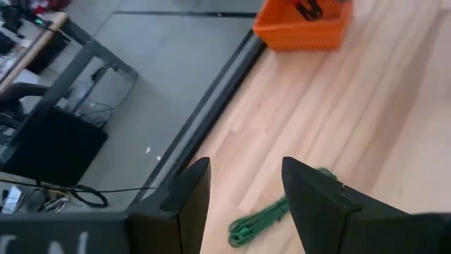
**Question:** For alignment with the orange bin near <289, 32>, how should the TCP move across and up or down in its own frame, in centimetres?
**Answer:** In the gripper frame, pointing the fingers straight at the orange bin near <289, 32> calls for a shift of 9.3 cm to the right and 7.7 cm up.

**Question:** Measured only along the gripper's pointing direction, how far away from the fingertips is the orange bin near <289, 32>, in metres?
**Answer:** Close to 0.321 m.

